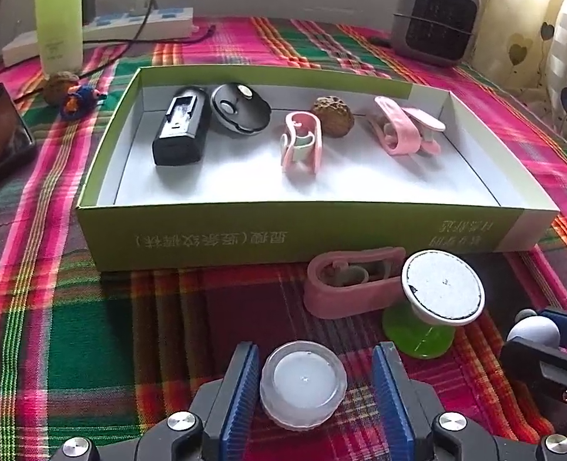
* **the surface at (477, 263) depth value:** 174 millimeters
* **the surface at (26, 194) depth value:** 171 millimeters
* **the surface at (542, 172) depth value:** 264 millimeters
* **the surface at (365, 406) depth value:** 117 millimeters
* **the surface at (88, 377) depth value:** 111 millimeters
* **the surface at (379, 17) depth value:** 599 millimeters
